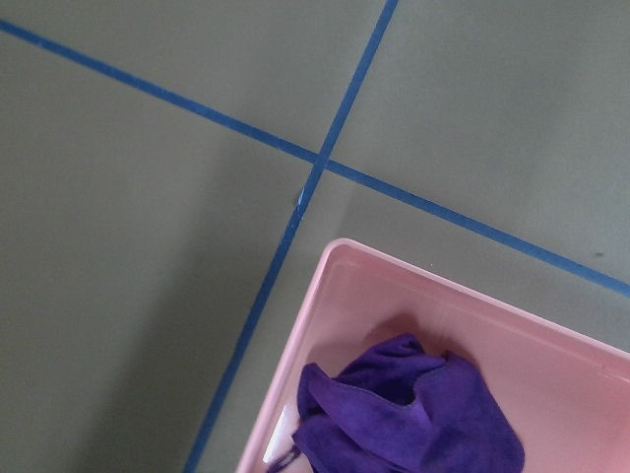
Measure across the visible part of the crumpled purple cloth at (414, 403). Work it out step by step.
Physical size: about 17.1 cm
Edges: (297, 403), (496, 403)
Size in pixels = 496 - 297 = 199 px
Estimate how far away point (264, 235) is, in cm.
41.6
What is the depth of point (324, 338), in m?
0.403
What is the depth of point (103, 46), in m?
0.432
